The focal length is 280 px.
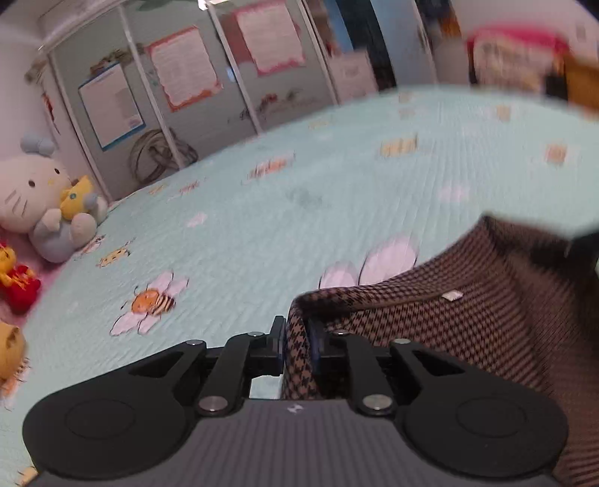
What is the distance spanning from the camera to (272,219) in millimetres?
454

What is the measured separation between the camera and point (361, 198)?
1.368 feet

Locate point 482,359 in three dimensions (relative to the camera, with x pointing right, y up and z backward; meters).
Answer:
(0.116, -0.063, -0.137)

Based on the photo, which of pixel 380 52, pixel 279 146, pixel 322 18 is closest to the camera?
pixel 279 146

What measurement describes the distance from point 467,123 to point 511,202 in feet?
1.427

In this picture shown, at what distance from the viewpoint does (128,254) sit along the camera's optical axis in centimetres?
56.5

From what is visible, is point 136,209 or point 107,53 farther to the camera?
point 107,53

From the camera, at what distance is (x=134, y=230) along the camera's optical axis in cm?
69.2

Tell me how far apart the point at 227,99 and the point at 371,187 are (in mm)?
1926

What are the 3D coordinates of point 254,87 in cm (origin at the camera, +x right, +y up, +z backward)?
(-30.9, 131.5, -188.0)

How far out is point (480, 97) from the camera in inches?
30.63

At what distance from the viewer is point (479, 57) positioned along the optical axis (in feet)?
3.681

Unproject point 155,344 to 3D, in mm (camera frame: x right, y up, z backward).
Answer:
(-165, -104, -294)

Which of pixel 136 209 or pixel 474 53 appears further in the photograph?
pixel 474 53

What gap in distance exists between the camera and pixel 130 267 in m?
0.501

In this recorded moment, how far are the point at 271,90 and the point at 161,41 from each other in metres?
1.007

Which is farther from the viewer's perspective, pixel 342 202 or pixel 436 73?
pixel 436 73

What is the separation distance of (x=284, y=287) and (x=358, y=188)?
23.6cm

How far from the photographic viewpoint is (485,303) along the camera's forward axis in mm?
168

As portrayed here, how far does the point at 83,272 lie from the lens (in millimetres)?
604

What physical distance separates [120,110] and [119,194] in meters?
0.706

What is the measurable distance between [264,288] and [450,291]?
0.656ft

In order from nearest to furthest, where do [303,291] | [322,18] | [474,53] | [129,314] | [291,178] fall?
[303,291] → [129,314] → [291,178] → [474,53] → [322,18]
